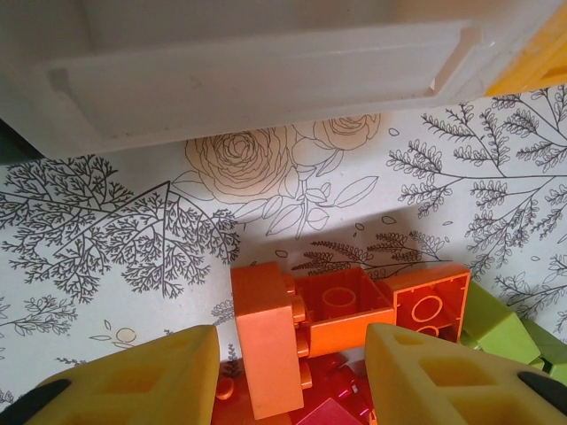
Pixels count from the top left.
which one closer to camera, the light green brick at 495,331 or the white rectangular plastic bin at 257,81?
the white rectangular plastic bin
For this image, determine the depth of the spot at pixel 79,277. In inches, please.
5.1 in
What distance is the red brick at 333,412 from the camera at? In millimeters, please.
135 mm
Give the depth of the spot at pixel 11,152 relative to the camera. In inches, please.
3.2 in
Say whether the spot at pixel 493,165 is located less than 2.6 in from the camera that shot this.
no
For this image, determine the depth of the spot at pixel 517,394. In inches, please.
2.3 in
